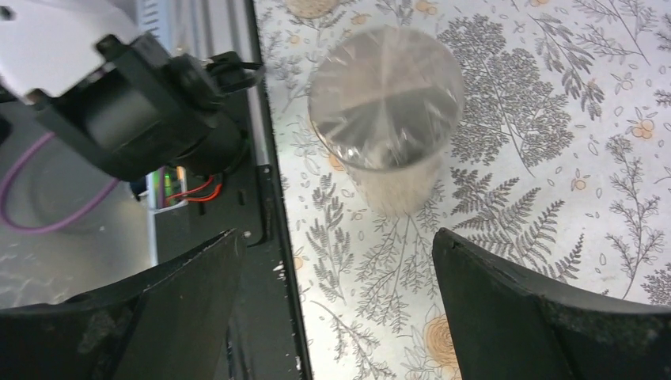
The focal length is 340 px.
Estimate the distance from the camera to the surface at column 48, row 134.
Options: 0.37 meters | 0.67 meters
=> 0.37 meters
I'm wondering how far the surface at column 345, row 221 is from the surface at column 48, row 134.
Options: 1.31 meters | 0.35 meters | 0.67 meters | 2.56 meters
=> 0.35 meters
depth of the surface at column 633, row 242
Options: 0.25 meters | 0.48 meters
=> 0.25 meters
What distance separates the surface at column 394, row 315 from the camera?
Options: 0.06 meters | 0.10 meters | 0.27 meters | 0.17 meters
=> 0.27 meters
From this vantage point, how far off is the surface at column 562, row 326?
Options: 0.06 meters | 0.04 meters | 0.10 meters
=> 0.06 meters
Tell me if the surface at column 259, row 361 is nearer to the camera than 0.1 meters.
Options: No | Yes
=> No
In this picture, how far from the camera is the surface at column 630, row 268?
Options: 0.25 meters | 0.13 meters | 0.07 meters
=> 0.25 meters
